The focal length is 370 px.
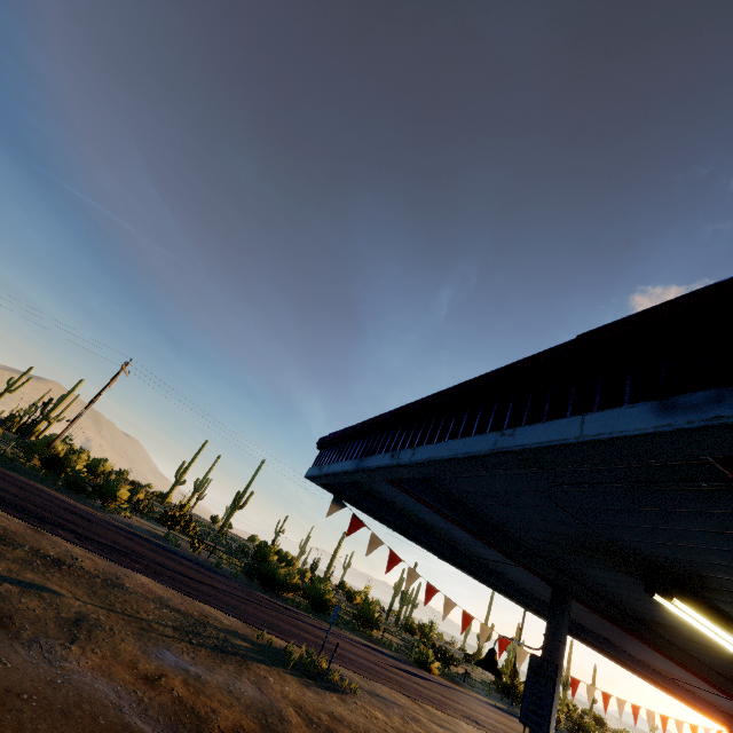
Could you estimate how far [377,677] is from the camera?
1445 cm

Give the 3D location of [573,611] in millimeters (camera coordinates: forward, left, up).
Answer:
(7445, -4200, -4967)

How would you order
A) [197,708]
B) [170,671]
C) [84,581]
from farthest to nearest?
[84,581] > [170,671] > [197,708]

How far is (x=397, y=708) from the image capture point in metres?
12.0

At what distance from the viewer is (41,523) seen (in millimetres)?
11547

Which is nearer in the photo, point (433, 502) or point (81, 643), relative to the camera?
point (433, 502)

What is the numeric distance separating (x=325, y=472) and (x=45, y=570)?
7868mm

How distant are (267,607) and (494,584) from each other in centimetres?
1371

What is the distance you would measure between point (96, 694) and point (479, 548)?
6.28m

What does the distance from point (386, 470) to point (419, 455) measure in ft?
2.35

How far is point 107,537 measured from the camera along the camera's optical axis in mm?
14344

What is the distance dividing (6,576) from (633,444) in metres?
10.8

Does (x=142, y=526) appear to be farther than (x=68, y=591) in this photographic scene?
Yes

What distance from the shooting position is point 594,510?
3.41 metres

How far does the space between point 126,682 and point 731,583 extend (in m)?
8.40

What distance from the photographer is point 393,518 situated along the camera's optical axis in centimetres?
712

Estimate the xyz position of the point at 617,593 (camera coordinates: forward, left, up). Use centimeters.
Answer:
(519, -356, -322)

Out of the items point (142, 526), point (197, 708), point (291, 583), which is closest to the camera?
point (197, 708)

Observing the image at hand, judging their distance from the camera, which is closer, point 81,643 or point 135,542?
point 81,643

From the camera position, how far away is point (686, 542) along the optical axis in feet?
10.3

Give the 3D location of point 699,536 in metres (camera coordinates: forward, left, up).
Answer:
(2.98, -2.70, -1.38)

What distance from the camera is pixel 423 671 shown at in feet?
74.2

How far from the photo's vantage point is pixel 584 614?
7238 mm
